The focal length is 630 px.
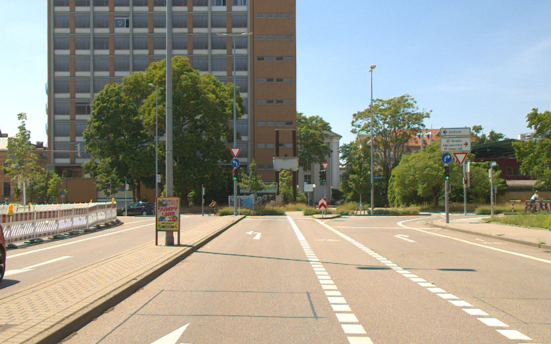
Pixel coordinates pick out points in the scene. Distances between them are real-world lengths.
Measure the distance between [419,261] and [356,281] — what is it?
4.57m

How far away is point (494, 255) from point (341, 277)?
7.37 meters

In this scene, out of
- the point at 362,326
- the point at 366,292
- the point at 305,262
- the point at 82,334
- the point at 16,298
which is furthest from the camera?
the point at 305,262

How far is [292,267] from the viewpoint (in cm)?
1391

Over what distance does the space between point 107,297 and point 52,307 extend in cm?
101

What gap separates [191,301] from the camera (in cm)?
922

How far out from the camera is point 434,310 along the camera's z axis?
28.4 ft

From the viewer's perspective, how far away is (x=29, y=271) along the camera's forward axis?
41.6 feet

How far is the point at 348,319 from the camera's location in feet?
26.2

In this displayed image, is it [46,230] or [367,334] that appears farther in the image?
[46,230]

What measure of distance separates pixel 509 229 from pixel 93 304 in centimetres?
2437

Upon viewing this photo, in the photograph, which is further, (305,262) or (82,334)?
(305,262)

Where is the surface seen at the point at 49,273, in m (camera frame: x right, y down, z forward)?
(-4.46, 1.91, 12.38)

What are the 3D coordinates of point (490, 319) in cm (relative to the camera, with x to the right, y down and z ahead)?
(275, 181, 809)

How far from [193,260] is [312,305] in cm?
663

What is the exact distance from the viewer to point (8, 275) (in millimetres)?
11136

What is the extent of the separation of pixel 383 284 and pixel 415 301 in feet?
6.20

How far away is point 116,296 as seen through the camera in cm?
884

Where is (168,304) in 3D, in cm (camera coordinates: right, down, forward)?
(-153, 181, 897)

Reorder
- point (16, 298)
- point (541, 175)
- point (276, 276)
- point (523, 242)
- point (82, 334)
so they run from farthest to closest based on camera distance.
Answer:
point (541, 175) → point (523, 242) → point (276, 276) → point (16, 298) → point (82, 334)

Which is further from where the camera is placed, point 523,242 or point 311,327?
point 523,242

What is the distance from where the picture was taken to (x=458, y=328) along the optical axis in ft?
24.4

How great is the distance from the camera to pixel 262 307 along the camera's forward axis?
8.83 metres
